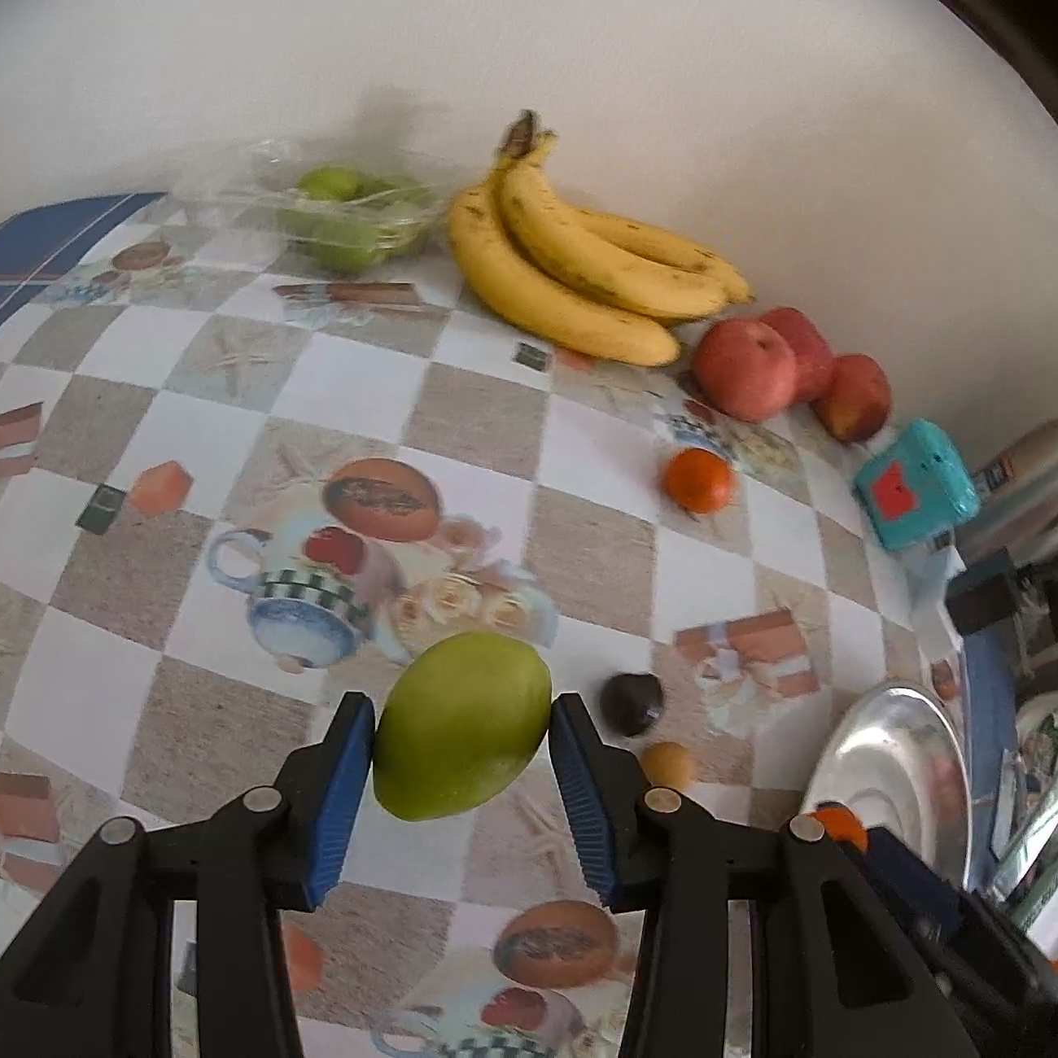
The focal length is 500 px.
> Pulling a string tight with the dark fruit at (x=630, y=696) as the anchor and the green fruit at (x=467, y=718) as the far end, which way does it stretch in the image, left or right?
left
> If the two objects were actually the same size, which would look bigger in the image, the dark fruit at (x=630, y=696) or the green fruit at (x=467, y=718)?
the green fruit
> If the picture were rotated 90 degrees clockwise, would the dark fruit at (x=630, y=696) appear below or above the green fruit at (x=467, y=718)?
below
